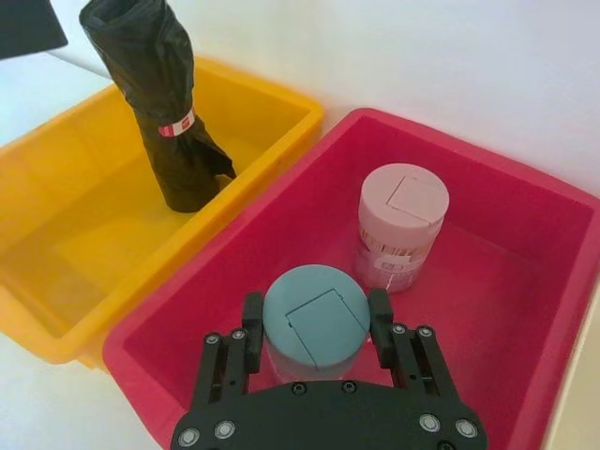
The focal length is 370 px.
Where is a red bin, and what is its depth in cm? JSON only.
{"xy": [526, 281], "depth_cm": 25.7}
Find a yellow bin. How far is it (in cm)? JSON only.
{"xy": [56, 310], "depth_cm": 26.1}
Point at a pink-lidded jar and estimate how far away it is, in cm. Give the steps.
Position in the image: (402, 219)
Edges: (358, 220), (438, 233)
Size in pixels = sqrt((438 - 358)**2 + (233 - 220)**2) = 81 px
Physical size ~ 4.5 cm
Distance = focal length * physical size / size in pixels = 370 * 4.5 / 81 = 20.6 cm
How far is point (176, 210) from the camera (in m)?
0.309
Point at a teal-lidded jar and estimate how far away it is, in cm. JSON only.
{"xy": [314, 318], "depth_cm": 16.6}
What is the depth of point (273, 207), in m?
0.230
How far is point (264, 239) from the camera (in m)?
0.238
